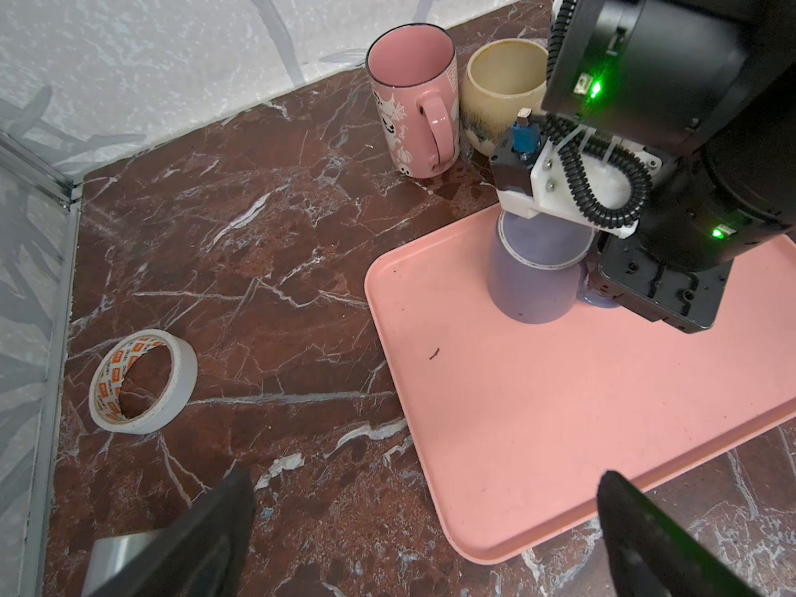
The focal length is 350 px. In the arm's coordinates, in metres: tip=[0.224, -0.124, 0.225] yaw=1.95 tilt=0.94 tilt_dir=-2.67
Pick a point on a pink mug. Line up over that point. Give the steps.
Pink mug: at (411, 56)
Going straight down, the gripper lands at: (459, 489)
Offset right in the image: about -0.026 m
Offset up in the image: about 0.374 m
Image right, in the arm's axes = (cos(yaw), sin(yaw)) = (cos(1.95), sin(1.95)) = (-0.370, 0.929)
Image up, in the arm's axes = (-sin(yaw), cos(yaw)) = (-0.929, -0.370)
Move = offset right * image right + offset up * image up = -0.026 * (-0.370, 0.929) + 0.374 * (-0.929, -0.370) = (-0.338, -0.163) m
New position = tip + move = (0.224, -0.124) + (-0.338, -0.163) = (-0.114, -0.287) m
Distance to move = sqrt((-0.338)^2 + (-0.163)^2) = 0.375 m
Lined up to begin with (within 0.02 m)? 0.375 >= 0.02, so no
